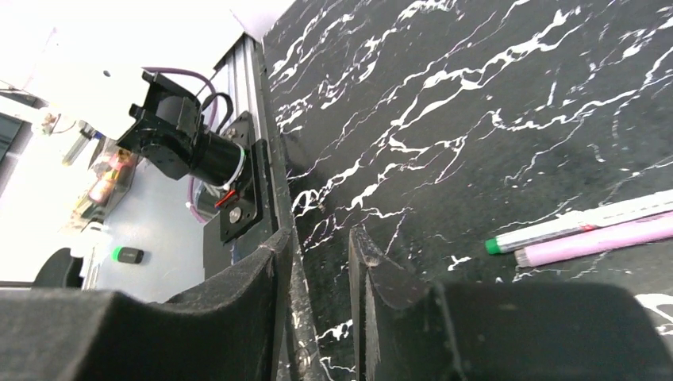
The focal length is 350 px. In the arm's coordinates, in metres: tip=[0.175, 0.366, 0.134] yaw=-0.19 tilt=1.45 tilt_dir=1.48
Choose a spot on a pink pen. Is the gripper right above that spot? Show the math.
Pink pen: pixel (648, 229)
Spot straight below the gripper: (437, 290)
Error right in the picture ≈ 0.114 m
Error up in the picture ≈ 0.005 m
Picture right, in the arm's axes = (cos(yaw), sin(yaw)) = (cos(-0.19), sin(-0.19)) = (0.982, -0.189)
Picture up, in the arm's axes = (-sin(yaw), cos(yaw)) = (0.189, 0.982)
Move = error right · picture right + error up · picture up = 0.114 · (0.982, -0.189) + 0.005 · (0.189, 0.982) = (0.113, -0.017) m
New position = tip + move = (0.175, 0.366) + (0.113, -0.017) = (0.288, 0.349) m
Length of the move = √(0.113² + (-0.017)²) = 0.114 m
Lined up (within 0.02 m)? 0.114 ≥ 0.02, so no
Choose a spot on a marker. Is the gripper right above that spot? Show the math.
Marker: pixel (575, 222)
Spot straight below the gripper: (437, 290)
Error right in the picture ≈ 0.088 m
Error up in the picture ≈ 0.017 m
Picture right, in the arm's axes = (cos(yaw), sin(yaw)) = (cos(-0.19), sin(-0.19)) = (0.982, -0.189)
Picture up, in the arm's axes = (-sin(yaw), cos(yaw)) = (0.189, 0.982)
Move = error right · picture right + error up · picture up = 0.088 · (0.982, -0.189) + 0.017 · (0.189, 0.982) = (0.090, 0.000) m
New position = tip + move = (0.175, 0.366) + (0.090, 0.000) = (0.265, 0.366) m
Length of the move = √(0.090² + 0.000²) = 0.090 m
Lined up (within 0.02 m)? 0.090 ≥ 0.02, so no
